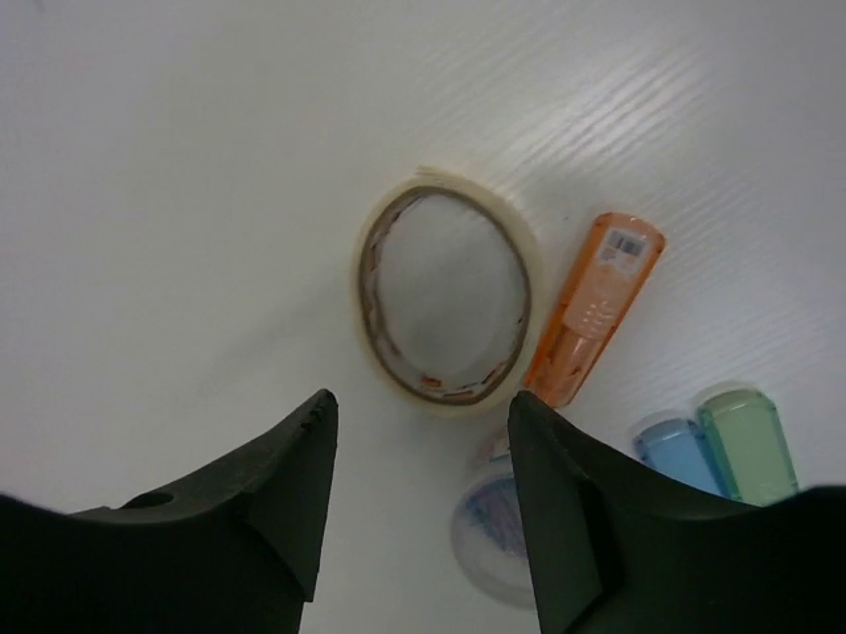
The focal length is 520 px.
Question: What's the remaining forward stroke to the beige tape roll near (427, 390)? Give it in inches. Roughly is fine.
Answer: About 2in.

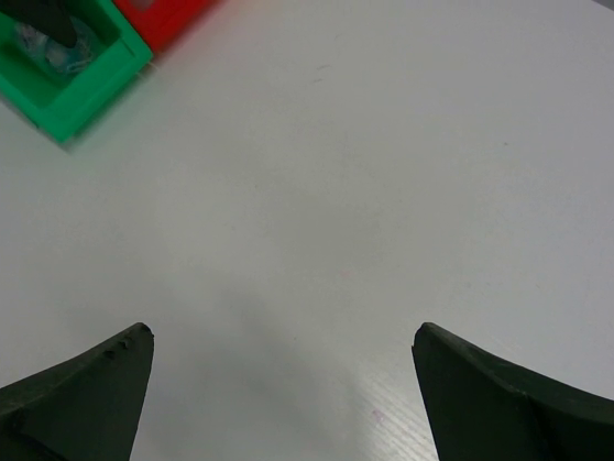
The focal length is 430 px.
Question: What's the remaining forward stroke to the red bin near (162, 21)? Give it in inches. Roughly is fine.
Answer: About 14in.

